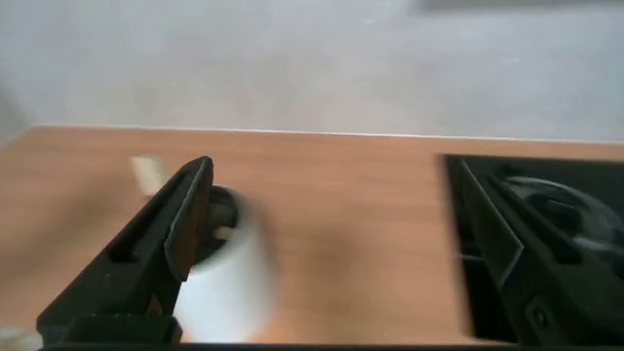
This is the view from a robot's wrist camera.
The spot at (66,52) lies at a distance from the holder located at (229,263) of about 869 mm.
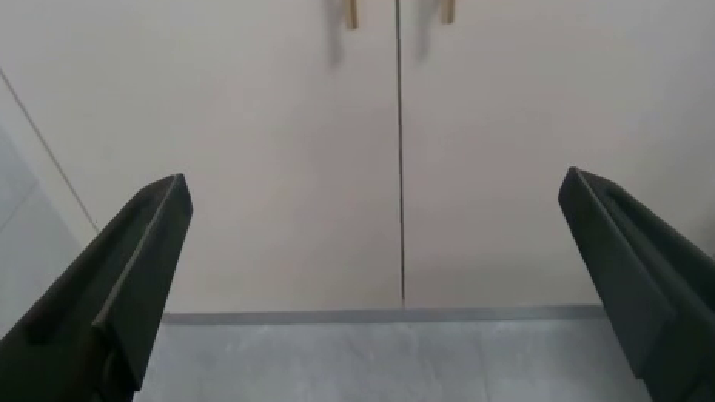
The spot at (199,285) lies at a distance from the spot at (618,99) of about 604 mm.
